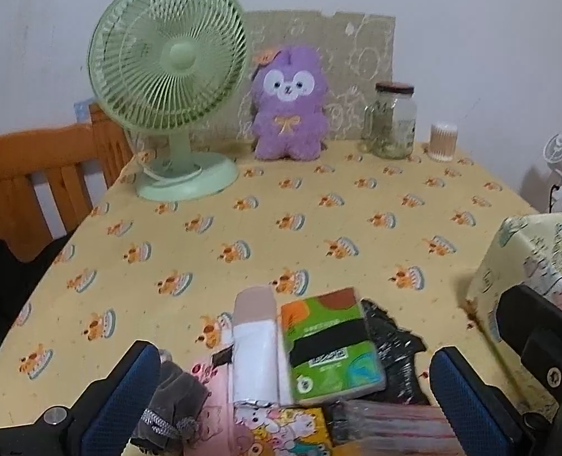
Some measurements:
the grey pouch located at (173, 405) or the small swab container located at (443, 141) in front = the grey pouch
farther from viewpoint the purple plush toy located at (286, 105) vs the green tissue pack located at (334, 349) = the purple plush toy
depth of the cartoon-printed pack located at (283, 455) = 161 mm
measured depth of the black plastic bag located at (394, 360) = 208 mm
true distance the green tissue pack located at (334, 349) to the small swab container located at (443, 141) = 548 mm
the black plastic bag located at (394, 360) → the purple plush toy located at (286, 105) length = 482 mm
